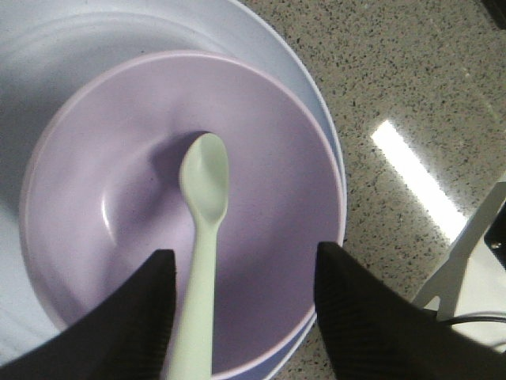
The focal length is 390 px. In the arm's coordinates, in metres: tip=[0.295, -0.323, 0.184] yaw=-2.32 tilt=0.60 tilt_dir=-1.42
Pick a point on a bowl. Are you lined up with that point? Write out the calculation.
Bowl: pixel (103, 203)
Where the gripper would land, going straight down: (198, 248)
Offset right in the image ≈ -0.036 m
Offset up in the image ≈ 0.018 m
Image right, in the arm's axes = (cos(yaw), sin(yaw)) = (cos(-2.32), sin(-2.32)) = (-0.681, -0.732)
Image up, in the arm's axes = (-sin(yaw), cos(yaw)) = (0.732, -0.681)
Move = offset right × image right + offset up × image up = -0.036 × (-0.681, -0.732) + 0.018 × (0.732, -0.681) = (0.038, 0.014) m
New position = tip + move = (0.295, -0.323) + (0.038, 0.014) = (0.333, -0.309) m
Length of the move = √(0.038² + 0.014²) = 0.040 m
Lined up (within 0.02 m)? 0.040 ≥ 0.02, so no
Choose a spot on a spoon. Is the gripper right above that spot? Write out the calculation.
Spoon: pixel (204, 166)
Where the gripper would land, going straight down: (198, 248)
Offset right in the image ≈ 0.013 m
Offset up in the image ≈ 0.038 m
Image right, in the arm's axes = (cos(yaw), sin(yaw)) = (cos(-2.32), sin(-2.32)) = (-0.681, -0.732)
Image up, in the arm's axes = (-sin(yaw), cos(yaw)) = (0.732, -0.681)
Move = offset right × image right + offset up × image up = 0.013 × (-0.681, -0.732) + 0.038 × (0.732, -0.681) = (0.019, -0.035) m
New position = tip + move = (0.295, -0.323) + (0.019, -0.035) = (0.314, -0.358) m
Length of the move = √(0.019² + (-0.035)²) = 0.040 m
Lined up (within 0.02 m)? 0.040 ≥ 0.02, so no
